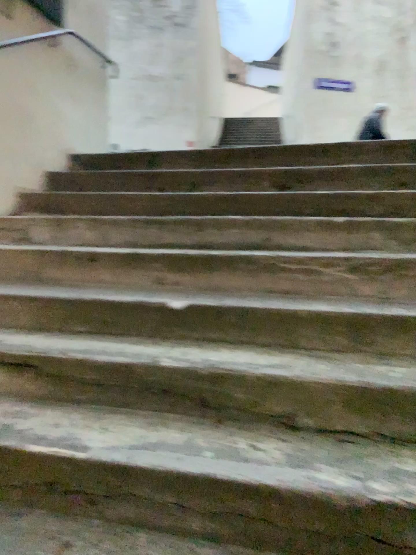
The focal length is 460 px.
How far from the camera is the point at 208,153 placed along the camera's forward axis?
3033mm

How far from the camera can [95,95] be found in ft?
11.9

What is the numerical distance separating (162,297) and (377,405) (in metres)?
0.85

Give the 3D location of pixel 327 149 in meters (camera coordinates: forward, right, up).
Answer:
(2.77, 0.71, 0.72)

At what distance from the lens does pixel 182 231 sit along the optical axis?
7.53 feet

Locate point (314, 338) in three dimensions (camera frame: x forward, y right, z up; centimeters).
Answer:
(159, 37, -23)

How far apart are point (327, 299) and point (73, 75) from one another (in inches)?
105

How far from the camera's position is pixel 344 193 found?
2.50 meters

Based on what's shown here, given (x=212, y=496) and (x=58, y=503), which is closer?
(x=212, y=496)

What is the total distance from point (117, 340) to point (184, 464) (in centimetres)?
62

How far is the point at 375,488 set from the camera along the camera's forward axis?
1.02m

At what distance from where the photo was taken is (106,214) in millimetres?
2627

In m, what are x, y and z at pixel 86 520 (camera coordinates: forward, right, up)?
(1.13, -0.29, -0.61)

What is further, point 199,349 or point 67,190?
point 67,190

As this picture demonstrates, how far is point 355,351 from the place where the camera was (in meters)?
1.53

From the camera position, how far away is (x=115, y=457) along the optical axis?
1154mm

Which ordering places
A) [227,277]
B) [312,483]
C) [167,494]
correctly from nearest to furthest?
1. [312,483]
2. [167,494]
3. [227,277]

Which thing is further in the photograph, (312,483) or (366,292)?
(366,292)

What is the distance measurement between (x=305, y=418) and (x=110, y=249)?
1182 mm

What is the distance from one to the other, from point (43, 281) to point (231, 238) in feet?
2.87

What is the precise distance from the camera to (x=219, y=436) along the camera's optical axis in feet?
4.07

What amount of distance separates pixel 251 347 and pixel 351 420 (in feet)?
1.41

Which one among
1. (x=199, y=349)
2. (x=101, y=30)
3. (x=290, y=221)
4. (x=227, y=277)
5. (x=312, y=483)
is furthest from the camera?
(x=101, y=30)
